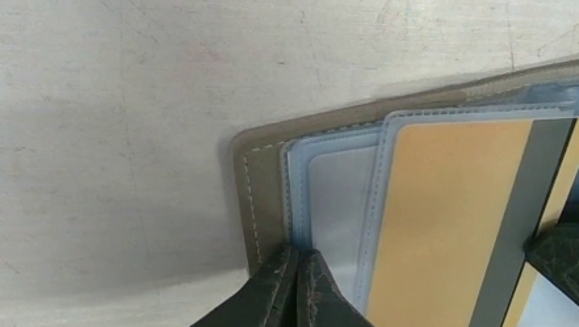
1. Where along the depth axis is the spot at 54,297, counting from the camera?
13.7 centimeters
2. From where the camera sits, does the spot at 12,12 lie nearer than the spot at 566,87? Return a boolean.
true
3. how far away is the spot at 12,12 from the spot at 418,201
9.9 centimeters
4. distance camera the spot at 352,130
13.4 centimeters
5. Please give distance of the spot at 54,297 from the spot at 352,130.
8.2 centimeters
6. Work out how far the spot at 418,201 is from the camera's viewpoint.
14.5 centimeters
